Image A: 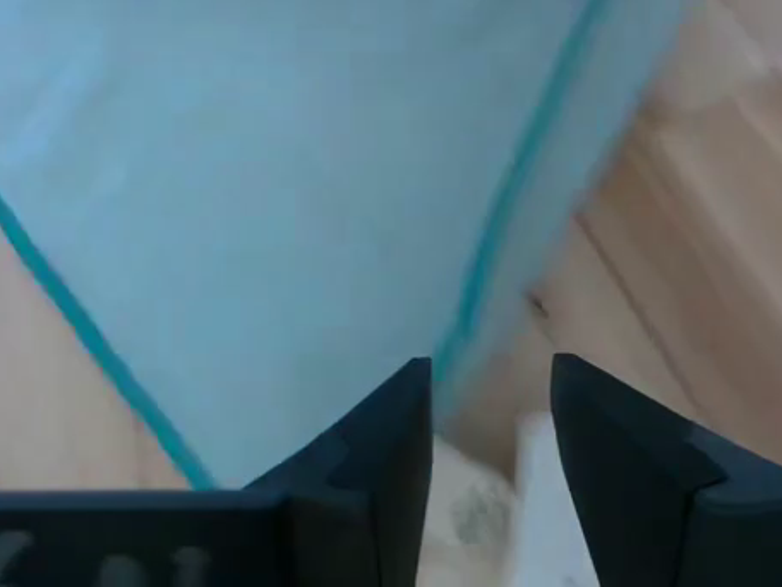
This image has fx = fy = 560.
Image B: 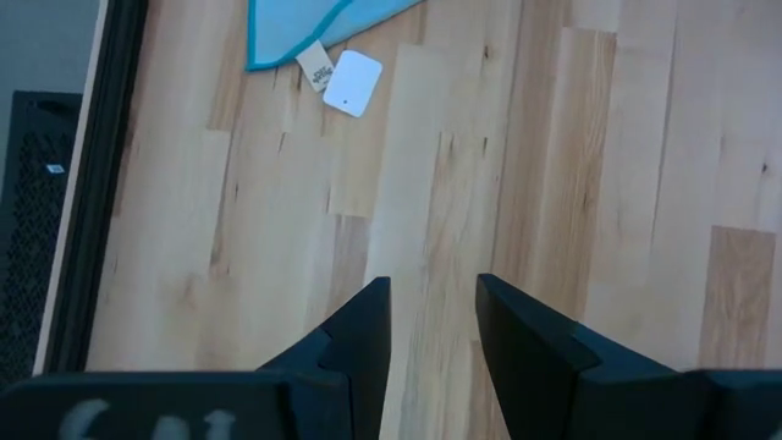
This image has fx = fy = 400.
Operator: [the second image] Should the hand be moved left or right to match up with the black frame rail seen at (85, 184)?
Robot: Left.
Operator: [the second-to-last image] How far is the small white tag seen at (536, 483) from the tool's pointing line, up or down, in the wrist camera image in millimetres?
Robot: Down by 49 mm.
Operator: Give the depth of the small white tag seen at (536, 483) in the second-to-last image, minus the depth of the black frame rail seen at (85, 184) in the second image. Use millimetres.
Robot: -171 mm.
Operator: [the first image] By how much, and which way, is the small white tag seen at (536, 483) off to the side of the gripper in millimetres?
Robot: Right by 17 mm.
